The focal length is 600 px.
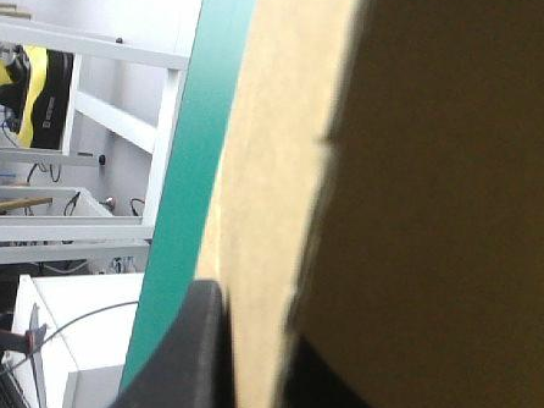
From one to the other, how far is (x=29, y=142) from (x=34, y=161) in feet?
1.16

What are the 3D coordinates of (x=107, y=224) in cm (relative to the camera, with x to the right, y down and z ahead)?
(-52.4, 6.5, 190.0)

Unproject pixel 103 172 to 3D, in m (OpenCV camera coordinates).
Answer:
(-0.763, -0.140, 2.673)

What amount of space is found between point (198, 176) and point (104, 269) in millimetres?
1899

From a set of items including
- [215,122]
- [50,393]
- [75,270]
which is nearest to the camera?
[215,122]

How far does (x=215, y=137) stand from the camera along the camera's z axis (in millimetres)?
420

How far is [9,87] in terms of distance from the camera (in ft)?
10.31

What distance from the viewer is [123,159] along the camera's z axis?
251.2 centimetres

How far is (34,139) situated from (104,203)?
2.150 ft

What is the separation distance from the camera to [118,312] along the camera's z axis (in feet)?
5.05

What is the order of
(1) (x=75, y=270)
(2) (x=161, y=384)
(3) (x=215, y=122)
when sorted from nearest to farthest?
1. (2) (x=161, y=384)
2. (3) (x=215, y=122)
3. (1) (x=75, y=270)

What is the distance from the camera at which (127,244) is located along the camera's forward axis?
2.04 meters

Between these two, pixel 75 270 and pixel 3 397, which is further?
pixel 75 270

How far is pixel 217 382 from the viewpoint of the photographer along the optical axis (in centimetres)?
8.6

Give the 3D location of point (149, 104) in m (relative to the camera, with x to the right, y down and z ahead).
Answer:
(-0.472, -0.384, 2.280)

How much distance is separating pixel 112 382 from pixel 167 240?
3.181ft

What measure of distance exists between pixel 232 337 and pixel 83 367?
128.4cm

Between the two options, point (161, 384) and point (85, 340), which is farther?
point (85, 340)

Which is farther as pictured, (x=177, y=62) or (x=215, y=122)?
(x=177, y=62)

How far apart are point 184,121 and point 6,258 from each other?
1.54m

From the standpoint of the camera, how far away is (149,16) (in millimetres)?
2329

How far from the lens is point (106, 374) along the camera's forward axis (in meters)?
1.31

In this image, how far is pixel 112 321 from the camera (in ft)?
4.87
